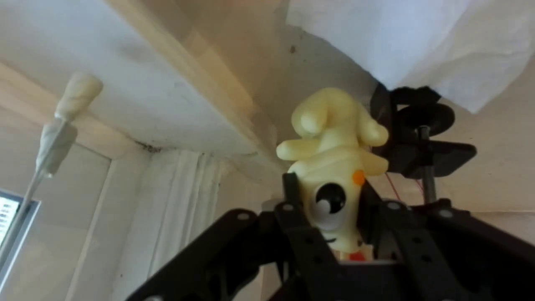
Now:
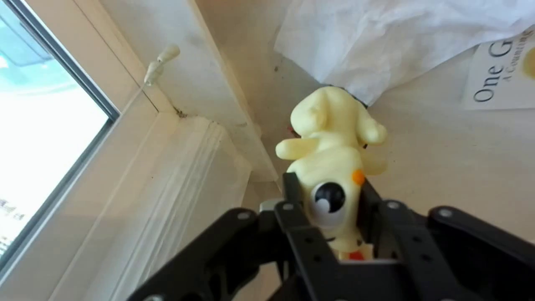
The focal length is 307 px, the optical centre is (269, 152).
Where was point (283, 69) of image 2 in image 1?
[304, 49]
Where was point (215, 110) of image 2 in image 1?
[202, 141]
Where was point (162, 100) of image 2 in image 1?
[114, 139]
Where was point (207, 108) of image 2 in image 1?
[189, 139]
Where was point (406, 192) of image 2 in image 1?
[479, 177]
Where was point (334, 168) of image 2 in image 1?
moved
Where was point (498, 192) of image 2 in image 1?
out of view
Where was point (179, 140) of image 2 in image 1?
[155, 197]
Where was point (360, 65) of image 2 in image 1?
[476, 52]
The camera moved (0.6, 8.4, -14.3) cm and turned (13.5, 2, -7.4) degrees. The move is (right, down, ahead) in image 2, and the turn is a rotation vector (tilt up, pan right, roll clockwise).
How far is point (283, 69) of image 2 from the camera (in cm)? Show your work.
In image 1: (304, 49)
Lens distortion: small
Without the rotation = (304, 49) rotated by (-13.5, -2, 7.4) degrees = (300, 129)
Shift in y = 129 - 69 = 60 px
Pixels from centre = 129 - 152 = -23 px
Depth = (focal length × move down - pixels from centre × move ahead) / shift = (307 × 8.4 - (-23) × (-14.3)) / 60 = (2578.8 - 328.9) / 60 = 2249.9 / 60 = 37.5 cm
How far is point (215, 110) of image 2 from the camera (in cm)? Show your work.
In image 1: (202, 141)
Lens distortion: small
Without the rotation = (202, 141) rotated by (-13.5, -2, 7.4) degrees = (187, 205)
Shift in y = 205 - 110 = 95 px
Pixels from centre = 205 - 152 = 53 px
Depth = (focal length × move down - pixels from centre × move ahead) / shift = (307 × 8.4 - 53 × (-14.3)) / 95 = (2578.8 - (-757.9)) / 95 = 3336.7 / 95 = 35.1 cm
